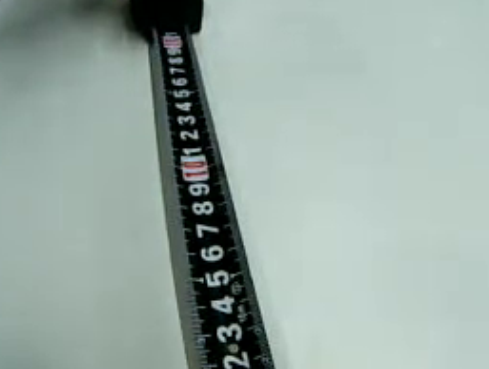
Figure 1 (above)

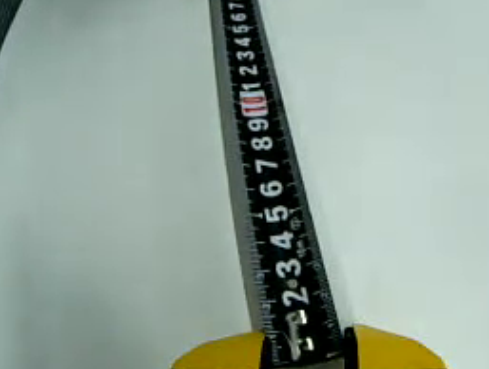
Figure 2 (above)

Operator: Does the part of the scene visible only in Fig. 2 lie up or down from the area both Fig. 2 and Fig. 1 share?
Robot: down
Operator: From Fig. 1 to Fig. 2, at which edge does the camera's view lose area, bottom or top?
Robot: top
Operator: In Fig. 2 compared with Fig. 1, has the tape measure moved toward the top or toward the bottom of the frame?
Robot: toward the top
